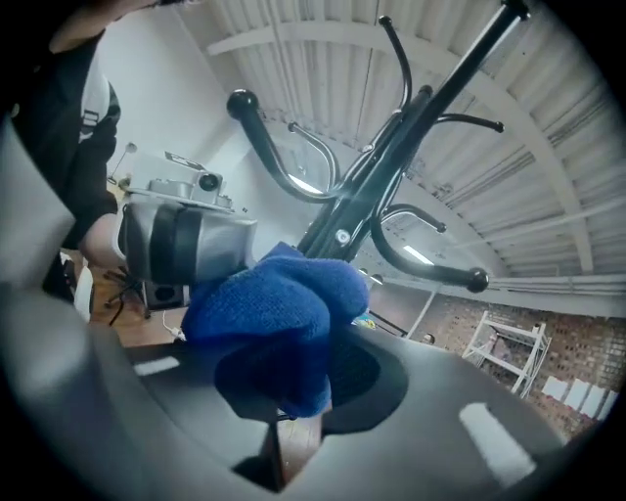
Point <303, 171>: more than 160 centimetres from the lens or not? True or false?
True.
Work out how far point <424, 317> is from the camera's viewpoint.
334.0 centimetres or so.
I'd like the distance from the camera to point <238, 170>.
Looks like 267.9 centimetres.
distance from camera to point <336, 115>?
Close to 152.8 centimetres.
